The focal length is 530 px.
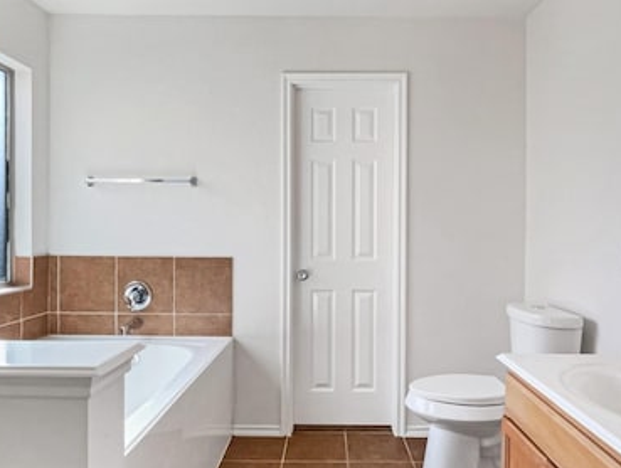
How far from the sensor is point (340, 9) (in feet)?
9.70

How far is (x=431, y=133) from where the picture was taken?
304cm

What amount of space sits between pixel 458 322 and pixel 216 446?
1.48 meters

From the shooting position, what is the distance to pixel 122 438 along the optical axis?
4.22ft

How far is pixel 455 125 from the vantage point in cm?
304

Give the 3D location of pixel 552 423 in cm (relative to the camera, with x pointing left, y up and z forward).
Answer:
(-63, -49, 133)

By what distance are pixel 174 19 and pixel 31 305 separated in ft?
5.80

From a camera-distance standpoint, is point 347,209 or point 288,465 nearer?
point 288,465

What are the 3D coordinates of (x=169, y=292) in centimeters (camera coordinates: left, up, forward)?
(80, -34, 308)

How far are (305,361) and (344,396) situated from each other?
31 cm

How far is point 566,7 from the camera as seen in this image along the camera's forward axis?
2.50m

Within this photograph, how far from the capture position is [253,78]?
309 cm

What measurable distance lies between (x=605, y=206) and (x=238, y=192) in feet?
6.12

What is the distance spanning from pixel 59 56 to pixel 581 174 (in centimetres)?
283

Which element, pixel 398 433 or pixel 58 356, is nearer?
pixel 58 356

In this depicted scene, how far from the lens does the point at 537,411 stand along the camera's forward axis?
1432mm

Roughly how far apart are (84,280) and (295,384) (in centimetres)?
135

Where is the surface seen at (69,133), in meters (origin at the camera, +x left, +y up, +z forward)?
(1.36, 0.56, 3.14)

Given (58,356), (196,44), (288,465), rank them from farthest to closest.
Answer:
(196,44) → (288,465) → (58,356)

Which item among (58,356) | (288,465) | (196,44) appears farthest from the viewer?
(196,44)

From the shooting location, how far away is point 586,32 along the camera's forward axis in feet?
7.53

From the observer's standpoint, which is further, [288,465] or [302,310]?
[302,310]

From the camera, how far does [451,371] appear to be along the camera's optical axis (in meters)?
2.98
